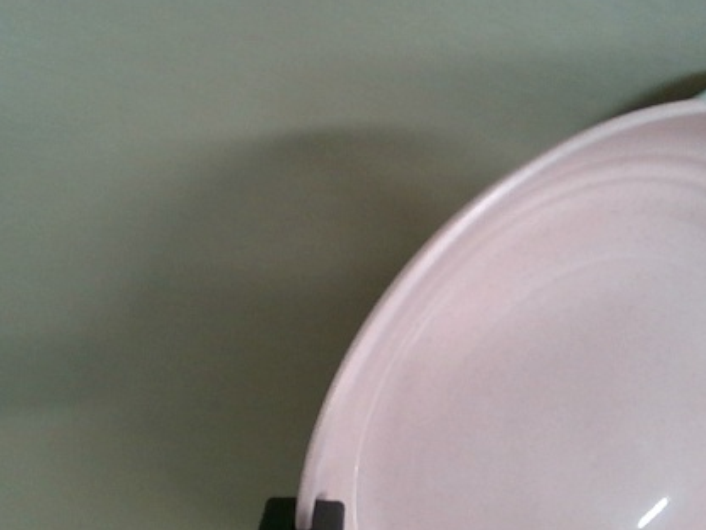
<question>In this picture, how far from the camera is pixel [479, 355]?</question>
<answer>It's roughly 16.5 cm from the lens.</answer>
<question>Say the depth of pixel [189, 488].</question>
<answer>30.9 cm.</answer>
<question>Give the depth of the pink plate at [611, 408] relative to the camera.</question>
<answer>18.2 cm, roughly.</answer>
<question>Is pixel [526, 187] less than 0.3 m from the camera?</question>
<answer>yes</answer>
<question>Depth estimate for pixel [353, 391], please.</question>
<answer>I'd estimate 15.0 cm.</answer>
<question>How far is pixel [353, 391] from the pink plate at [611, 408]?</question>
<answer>roughly 7.9 cm</answer>
